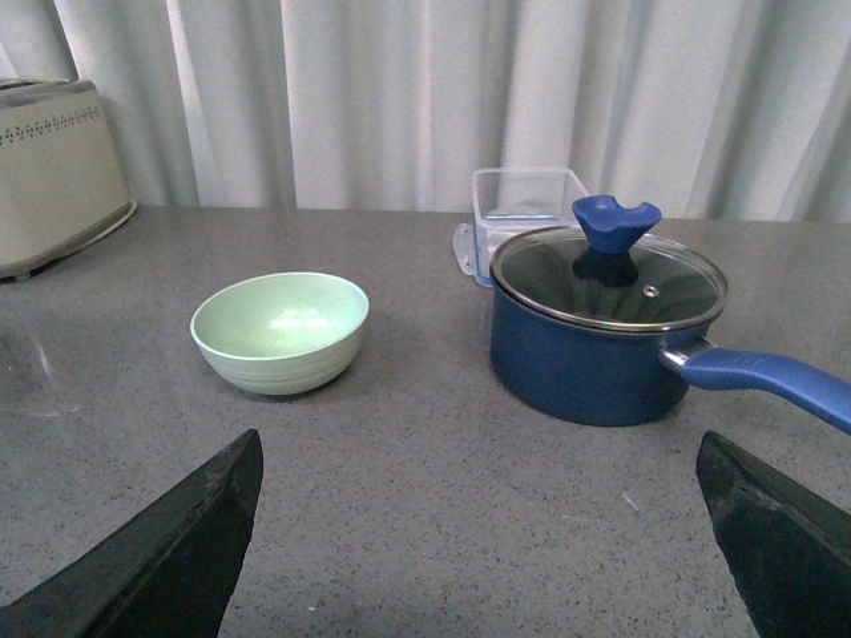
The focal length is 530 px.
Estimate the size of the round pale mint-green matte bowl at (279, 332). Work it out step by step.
Physical size ≈ 12.5 cm
Edge pixels: (192, 333), (363, 333)
Size in the image = 363 - 192 = 171 px
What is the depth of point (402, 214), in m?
0.757
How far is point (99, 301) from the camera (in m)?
0.541
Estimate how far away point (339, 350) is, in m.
0.379
